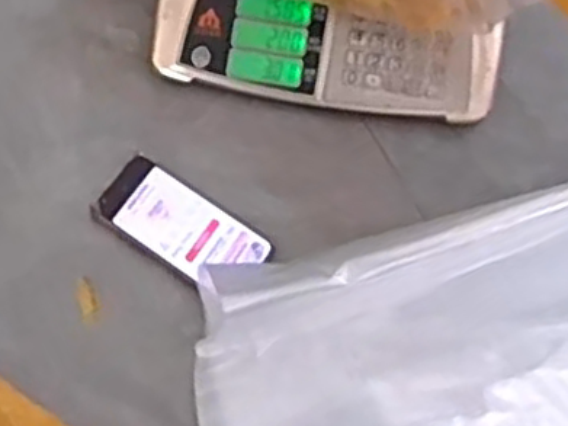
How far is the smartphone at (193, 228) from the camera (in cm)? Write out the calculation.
Opposite edges: (120, 170), (261, 265)
True size across the view ≈ 15.9 cm
Size in pixels = √((261 - 120)² + (265 - 170)²) = 170 px
Focal length ≈ 920 px
Distance = focal length × true size / size in pixels = 920 × 15.9 / 170 = 86.0 cm
